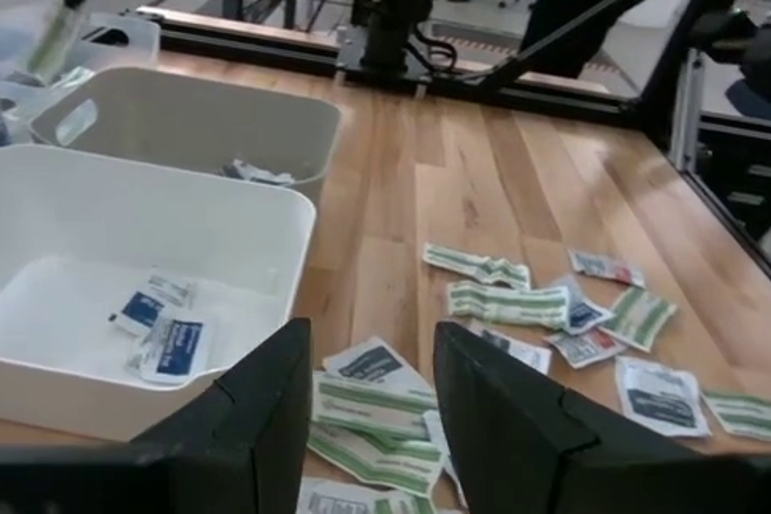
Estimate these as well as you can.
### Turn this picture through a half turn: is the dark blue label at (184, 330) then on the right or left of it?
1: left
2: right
2: right

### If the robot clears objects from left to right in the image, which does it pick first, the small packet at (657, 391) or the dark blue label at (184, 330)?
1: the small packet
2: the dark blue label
2: the dark blue label

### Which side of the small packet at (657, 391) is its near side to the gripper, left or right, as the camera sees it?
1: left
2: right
1: left

